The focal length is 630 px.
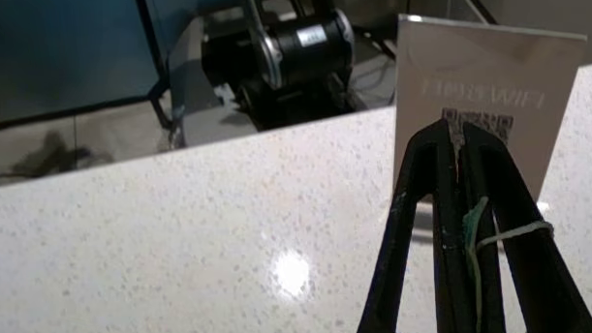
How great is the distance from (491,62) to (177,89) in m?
1.260

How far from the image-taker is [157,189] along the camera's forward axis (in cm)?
48.1

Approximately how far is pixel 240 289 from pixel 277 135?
0.144 metres

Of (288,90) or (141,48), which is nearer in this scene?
(288,90)

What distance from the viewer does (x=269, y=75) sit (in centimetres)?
124.8

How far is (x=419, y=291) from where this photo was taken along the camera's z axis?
397 mm

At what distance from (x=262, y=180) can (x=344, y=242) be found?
3.33 inches

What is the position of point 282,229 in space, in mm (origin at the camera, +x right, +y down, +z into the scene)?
(-7, 44, 444)

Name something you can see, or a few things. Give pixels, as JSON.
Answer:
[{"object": "thin string", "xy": [511, 233]}]

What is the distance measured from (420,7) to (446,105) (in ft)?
4.595

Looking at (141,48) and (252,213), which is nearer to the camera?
(252,213)

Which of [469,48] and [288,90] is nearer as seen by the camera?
[469,48]

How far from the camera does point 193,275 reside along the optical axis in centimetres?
42.4

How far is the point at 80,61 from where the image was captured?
1.816 m

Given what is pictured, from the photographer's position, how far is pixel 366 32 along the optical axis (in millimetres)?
1684

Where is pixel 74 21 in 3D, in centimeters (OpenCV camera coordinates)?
(-55.4, -36.9, 173.3)

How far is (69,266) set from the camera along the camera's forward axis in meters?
0.438

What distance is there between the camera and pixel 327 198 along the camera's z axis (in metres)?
0.461
